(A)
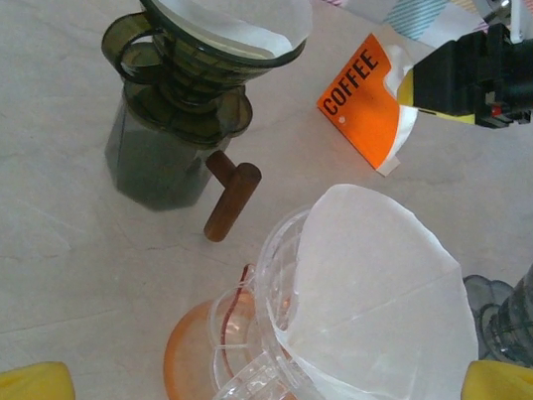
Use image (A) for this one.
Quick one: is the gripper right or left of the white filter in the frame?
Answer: left
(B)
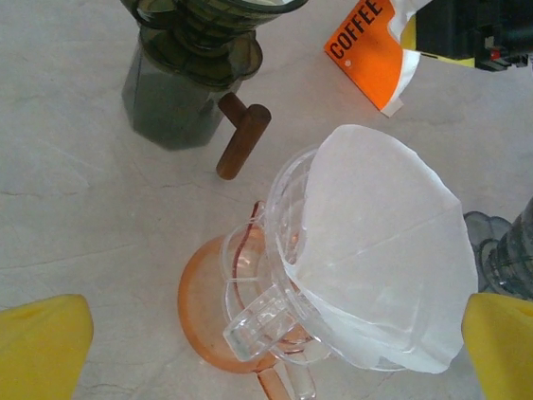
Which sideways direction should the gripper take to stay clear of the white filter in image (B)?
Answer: left
